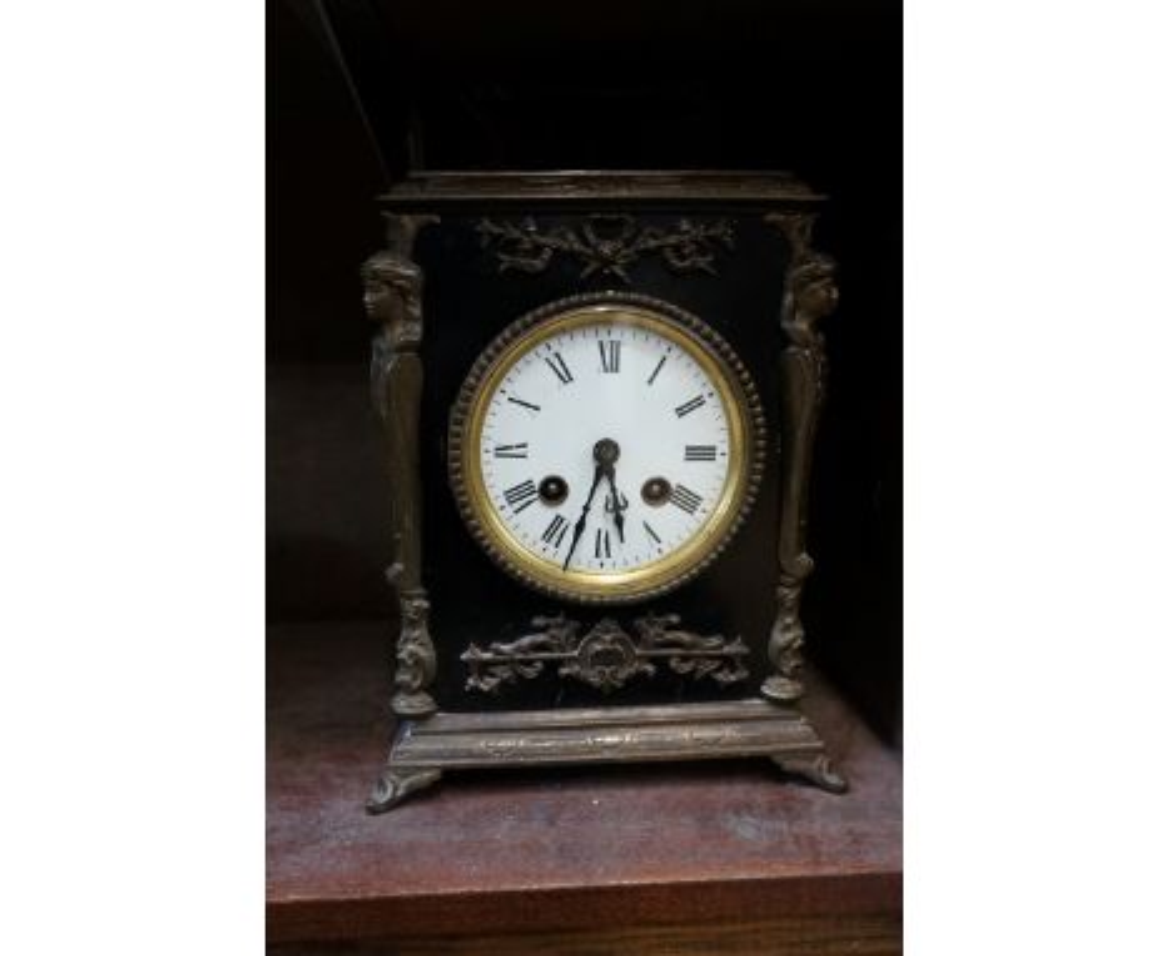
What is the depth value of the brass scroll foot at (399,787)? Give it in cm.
63.4 cm

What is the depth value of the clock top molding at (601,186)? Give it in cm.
61.9 cm

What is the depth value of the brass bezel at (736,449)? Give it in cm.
63.4 cm

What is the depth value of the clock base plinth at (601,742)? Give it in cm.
64.1 cm

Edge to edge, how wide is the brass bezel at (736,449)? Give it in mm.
126 mm

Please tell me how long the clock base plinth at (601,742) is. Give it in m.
0.172 m

